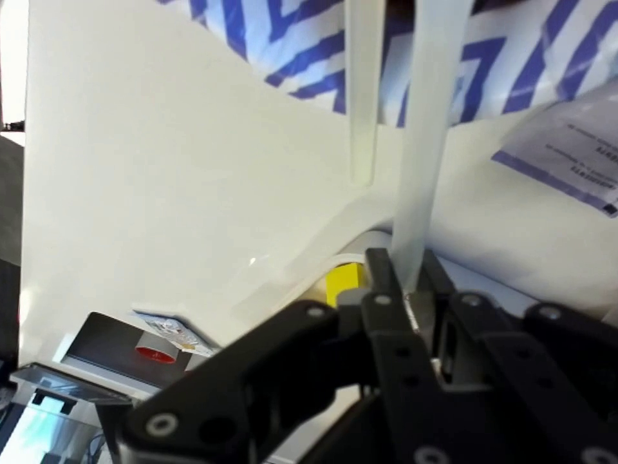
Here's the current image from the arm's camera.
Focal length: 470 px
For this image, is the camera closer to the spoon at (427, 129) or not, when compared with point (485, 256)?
Yes.
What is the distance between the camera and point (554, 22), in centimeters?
12.5
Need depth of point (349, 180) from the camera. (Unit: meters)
0.244
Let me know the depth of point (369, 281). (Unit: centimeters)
15.0
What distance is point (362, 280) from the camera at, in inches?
11.8
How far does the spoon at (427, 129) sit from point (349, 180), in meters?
0.119
